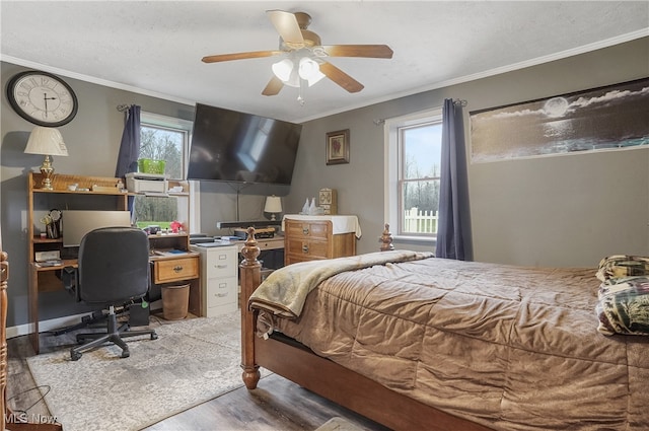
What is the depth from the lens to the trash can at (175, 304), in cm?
364.1
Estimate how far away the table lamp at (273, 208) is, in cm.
501.0
